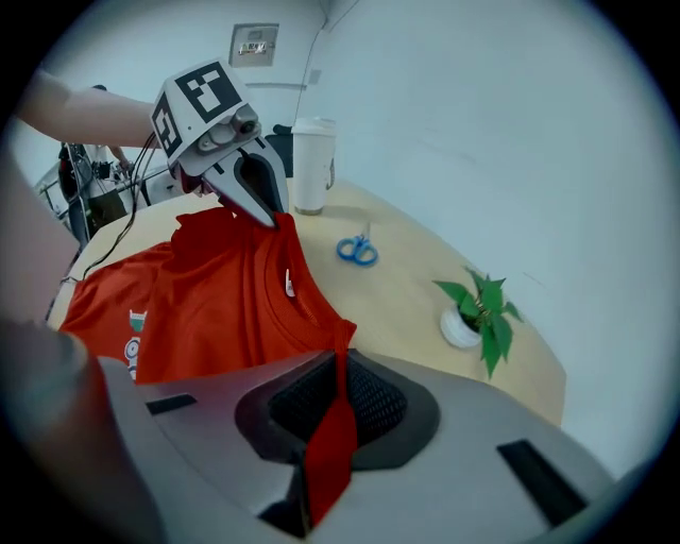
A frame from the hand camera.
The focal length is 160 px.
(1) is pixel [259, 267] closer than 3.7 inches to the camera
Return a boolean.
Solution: false
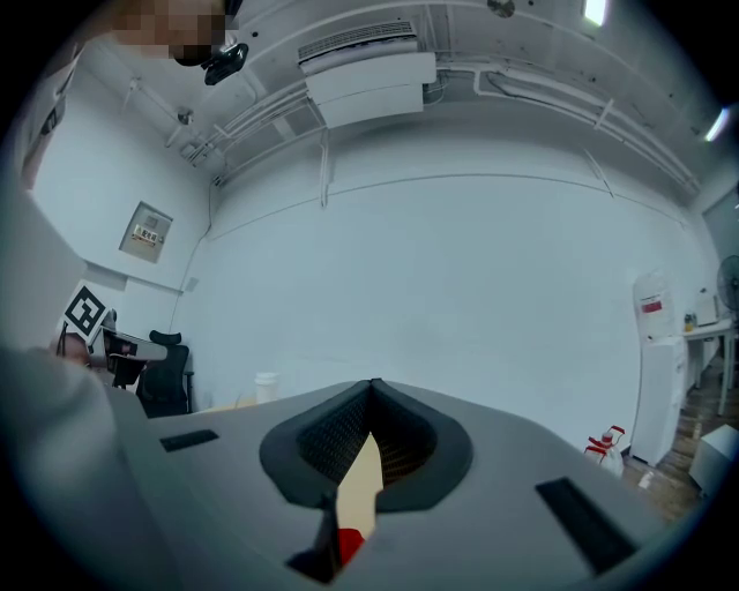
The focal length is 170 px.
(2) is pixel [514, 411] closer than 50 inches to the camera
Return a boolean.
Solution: true
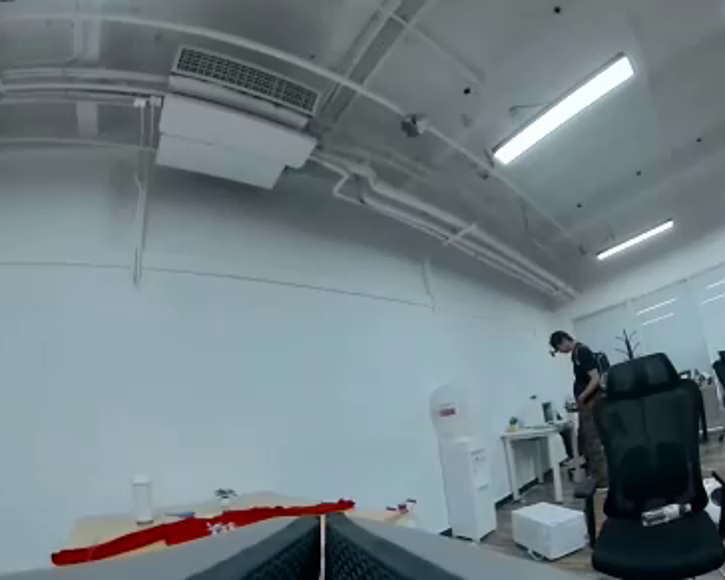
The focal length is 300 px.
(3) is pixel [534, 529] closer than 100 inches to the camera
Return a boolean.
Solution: true
